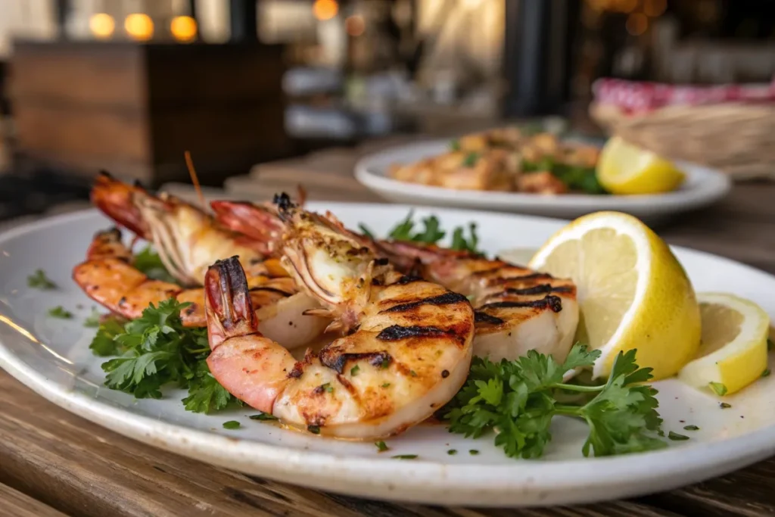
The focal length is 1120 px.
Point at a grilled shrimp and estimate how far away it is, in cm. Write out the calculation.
Pixel: (356, 363)
Edges: (207, 310), (468, 365)
Size in the image = sqrt((468 - 207)**2 + (365 - 310)**2) = 267 px
Real size ~ 8.5 cm
Depth = focal length * real size / size in the image = 1120 * 8.5 / 267 = 35.7 cm
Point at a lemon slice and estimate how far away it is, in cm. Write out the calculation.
Pixel: (625, 291)
Edges: (570, 224), (684, 363)
Size in the image = sqrt((684 - 570)**2 + (363 - 224)**2) = 180 px
Real size ~ 6.6 cm
Depth = focal length * real size / size in the image = 1120 * 6.6 / 180 = 41.1 cm
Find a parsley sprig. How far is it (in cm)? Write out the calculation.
Pixel: (538, 403)
Edges: (452, 400), (655, 409)
Size in the image = sqrt((655 - 452)**2 + (409 - 400)**2) = 203 px
Real size ~ 6.3 cm
Depth = focal length * real size / size in the image = 1120 * 6.3 / 203 = 34.8 cm
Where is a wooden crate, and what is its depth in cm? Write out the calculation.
Pixel: (147, 108)
Edges: (12, 104), (282, 110)
Size in the image = sqrt((282 - 12)**2 + (110 - 104)**2) = 270 px
Real size ~ 27.1 cm
Depth = focal length * real size / size in the image = 1120 * 27.1 / 270 = 112.4 cm
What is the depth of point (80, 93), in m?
1.103
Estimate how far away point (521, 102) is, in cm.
134.7
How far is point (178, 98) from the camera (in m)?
1.101
